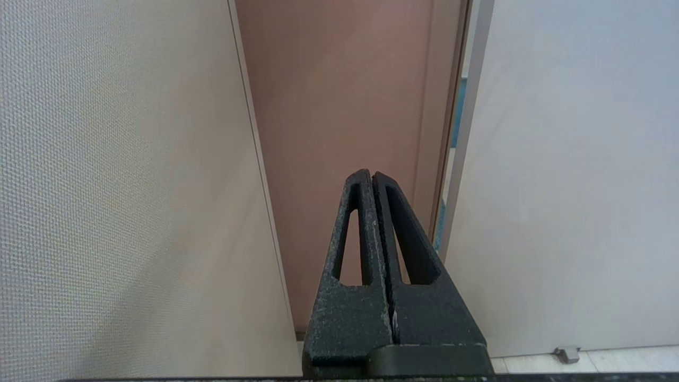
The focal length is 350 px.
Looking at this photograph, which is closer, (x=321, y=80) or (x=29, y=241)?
(x=29, y=241)

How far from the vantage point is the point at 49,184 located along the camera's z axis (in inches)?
6.12

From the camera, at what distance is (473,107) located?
17.94 inches

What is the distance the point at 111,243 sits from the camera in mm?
196

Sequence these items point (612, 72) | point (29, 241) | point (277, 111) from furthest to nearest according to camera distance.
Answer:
point (277, 111)
point (612, 72)
point (29, 241)

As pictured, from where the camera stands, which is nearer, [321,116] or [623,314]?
[321,116]

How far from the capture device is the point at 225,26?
0.38 metres

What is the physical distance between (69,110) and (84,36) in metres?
0.04

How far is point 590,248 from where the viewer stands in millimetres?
588

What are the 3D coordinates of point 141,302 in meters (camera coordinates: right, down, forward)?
(-0.129, 0.069, 0.223)

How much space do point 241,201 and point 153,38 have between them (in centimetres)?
22.3

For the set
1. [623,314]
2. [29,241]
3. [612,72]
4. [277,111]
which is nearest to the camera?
[29,241]

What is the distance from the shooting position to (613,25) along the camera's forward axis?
1.319ft

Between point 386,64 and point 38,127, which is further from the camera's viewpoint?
point 386,64

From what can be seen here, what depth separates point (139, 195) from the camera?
0.727 ft

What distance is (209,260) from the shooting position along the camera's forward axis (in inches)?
13.00

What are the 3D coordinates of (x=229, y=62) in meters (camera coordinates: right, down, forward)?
(-0.125, -0.152, 0.390)

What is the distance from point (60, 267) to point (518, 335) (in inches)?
31.55

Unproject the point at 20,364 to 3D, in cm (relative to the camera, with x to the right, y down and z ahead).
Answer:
(-13.2, 7.0, 14.2)

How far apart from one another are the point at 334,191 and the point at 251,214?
0.649ft

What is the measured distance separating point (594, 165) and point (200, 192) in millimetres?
534

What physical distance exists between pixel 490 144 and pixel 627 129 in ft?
0.60

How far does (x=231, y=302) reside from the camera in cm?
39.3
